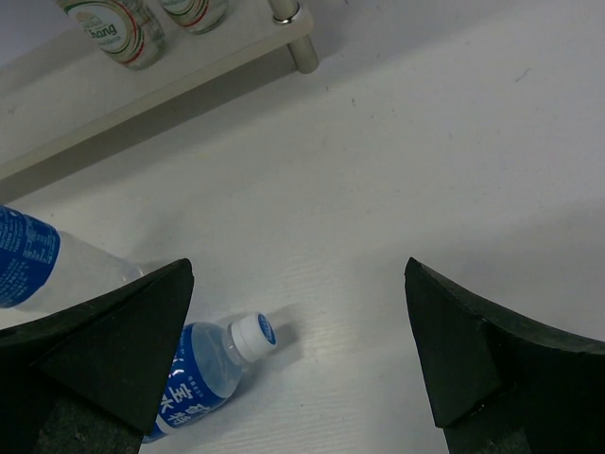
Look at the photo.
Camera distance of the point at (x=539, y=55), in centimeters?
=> 32.0 centimeters.
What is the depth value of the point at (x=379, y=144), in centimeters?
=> 33.5 centimeters.
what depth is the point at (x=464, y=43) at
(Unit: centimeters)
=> 35.0 centimeters.
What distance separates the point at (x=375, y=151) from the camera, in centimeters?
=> 33.3 centimeters.
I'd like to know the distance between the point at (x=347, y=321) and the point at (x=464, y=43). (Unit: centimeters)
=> 28.1 centimeters.
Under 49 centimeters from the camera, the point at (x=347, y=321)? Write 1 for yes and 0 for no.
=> 1
